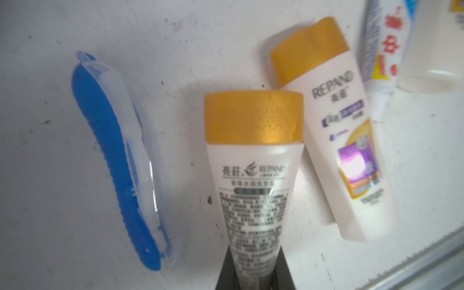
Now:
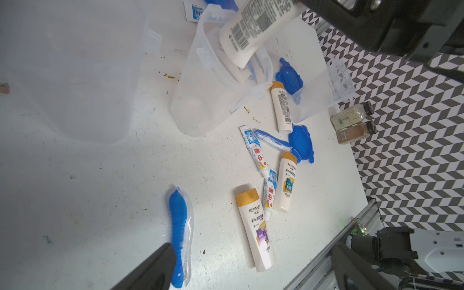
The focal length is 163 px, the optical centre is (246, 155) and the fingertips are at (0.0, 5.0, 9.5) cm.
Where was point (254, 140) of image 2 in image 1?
out of view
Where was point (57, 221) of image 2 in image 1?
out of view
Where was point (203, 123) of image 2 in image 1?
out of view
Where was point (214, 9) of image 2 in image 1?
out of view
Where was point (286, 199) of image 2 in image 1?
[456, 35]
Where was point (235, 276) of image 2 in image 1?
[289, 241]
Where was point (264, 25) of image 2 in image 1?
out of view
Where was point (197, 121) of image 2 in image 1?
out of view
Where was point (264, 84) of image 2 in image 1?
out of view
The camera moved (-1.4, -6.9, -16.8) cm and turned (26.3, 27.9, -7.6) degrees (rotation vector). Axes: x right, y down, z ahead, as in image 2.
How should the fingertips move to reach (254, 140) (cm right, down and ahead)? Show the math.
Same point in image 1: out of view, so can't triangulate
Depth by eye ~ 32.1 cm
Right of the camera ~ 1.6 cm
Down from the camera ~ -2.8 cm
Offset = (right, down, depth) - fingertips = (1.6, -2.8, 32.1) - (0.0, 5.0, 9.5) = (1.6, -7.8, 22.6) cm
Between the fingers? no
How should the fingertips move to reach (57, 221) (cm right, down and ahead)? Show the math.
Same point in image 1: out of view, so can't triangulate
Depth by eye ~ 15.4 cm
Right of the camera ~ -18.0 cm
Down from the camera ~ 5.8 cm
Offset = (right, down, depth) - fingertips = (-18.0, 5.8, 15.4) - (0.0, 5.0, 9.5) = (-18.0, 0.8, 5.9) cm
Between the fingers? no
